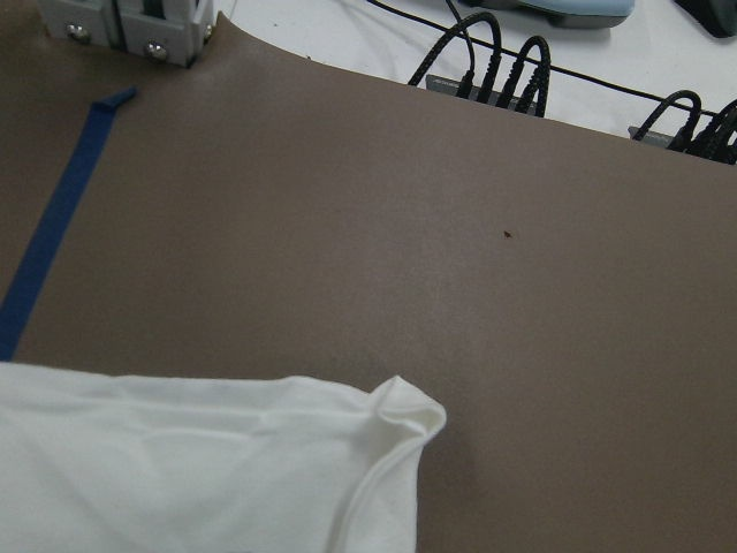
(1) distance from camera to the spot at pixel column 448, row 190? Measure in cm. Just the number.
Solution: 25.1
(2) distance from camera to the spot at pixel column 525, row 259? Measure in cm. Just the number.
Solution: 24.4
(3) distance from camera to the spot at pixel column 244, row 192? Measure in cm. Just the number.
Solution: 22.4
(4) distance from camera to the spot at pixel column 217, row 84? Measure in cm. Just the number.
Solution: 24.5
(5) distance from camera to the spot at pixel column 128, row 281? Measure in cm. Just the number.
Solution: 19.5
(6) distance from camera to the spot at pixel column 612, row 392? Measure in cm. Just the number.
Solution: 22.4
